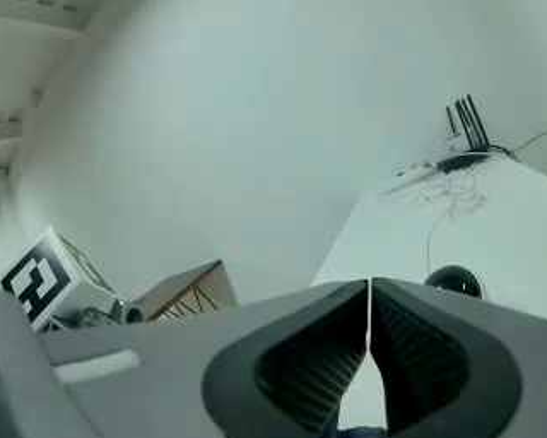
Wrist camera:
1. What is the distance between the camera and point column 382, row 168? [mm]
1078 mm.
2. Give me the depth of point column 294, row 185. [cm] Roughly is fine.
130 cm.
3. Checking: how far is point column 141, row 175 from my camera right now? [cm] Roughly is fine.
176 cm.
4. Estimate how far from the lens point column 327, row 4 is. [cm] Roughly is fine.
91 cm.
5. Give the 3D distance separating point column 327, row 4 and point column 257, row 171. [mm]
892 mm.
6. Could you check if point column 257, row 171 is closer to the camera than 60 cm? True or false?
False.
